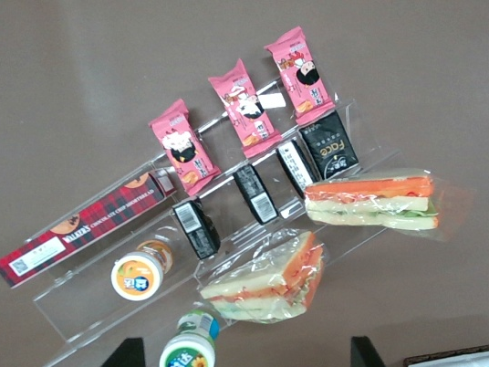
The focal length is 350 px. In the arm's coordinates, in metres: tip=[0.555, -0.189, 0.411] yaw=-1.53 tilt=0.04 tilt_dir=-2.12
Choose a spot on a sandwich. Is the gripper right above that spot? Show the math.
Sandwich: at (391, 198)
Where the gripper would land: (260, 214)
Gap right in the image ≈ 0.131 m
Gap up in the image ≈ 0.043 m
Image right, in the arm's axes = (cos(yaw), sin(yaw)) = (cos(-1.53), sin(-1.53)) = (0.041, -0.999)
Image up, in the arm's axes = (-sin(yaw), cos(yaw)) = (0.999, 0.041)
Move = gap right × image right + gap up × image up = 0.131 × (0.041, -0.999) + 0.043 × (0.999, 0.041) = (0.048, -0.129) m
Target = tip + move = (0.555, -0.189) + (0.048, -0.129) = (0.603, -0.318) m
Distance to move = √(0.048² + (-0.129)²) = 0.138 m
Lined up (within 0.02 m)? 0.138 ≥ 0.02, so no
